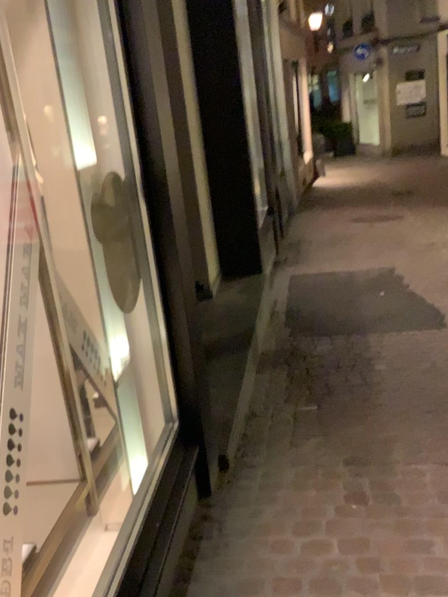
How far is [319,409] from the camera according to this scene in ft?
11.6

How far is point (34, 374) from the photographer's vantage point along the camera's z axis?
2614 mm

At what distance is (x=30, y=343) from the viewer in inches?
103

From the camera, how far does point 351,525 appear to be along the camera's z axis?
2.46 meters

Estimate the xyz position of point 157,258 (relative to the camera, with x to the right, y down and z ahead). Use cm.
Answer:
(-22, -13, 252)

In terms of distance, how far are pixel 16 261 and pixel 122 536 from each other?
1.03 m

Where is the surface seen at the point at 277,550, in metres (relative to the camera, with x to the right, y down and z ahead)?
(0.17, 0.80, 2.36)

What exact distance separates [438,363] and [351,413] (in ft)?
2.68

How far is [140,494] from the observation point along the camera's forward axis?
2.14 metres

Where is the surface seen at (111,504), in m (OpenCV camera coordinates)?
(-0.42, 0.77, 2.79)

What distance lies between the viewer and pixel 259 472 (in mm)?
2918

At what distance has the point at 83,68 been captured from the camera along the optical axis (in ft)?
7.70

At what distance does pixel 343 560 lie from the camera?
2.27 m

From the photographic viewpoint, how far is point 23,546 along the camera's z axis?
2.05 m
